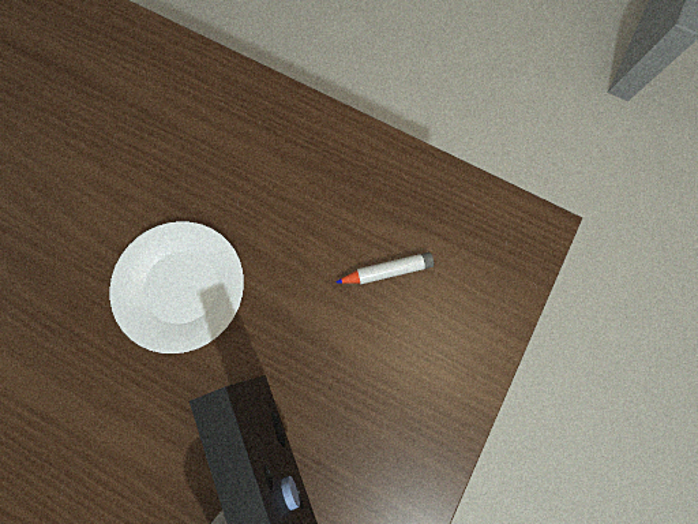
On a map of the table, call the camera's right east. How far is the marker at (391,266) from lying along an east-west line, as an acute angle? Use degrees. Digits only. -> 14
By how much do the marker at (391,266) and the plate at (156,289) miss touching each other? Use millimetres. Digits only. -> 109
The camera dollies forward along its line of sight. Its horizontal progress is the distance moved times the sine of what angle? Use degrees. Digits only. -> 12
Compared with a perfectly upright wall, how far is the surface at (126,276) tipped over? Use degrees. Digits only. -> 73
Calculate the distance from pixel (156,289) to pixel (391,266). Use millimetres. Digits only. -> 284
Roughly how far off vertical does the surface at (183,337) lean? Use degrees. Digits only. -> 72
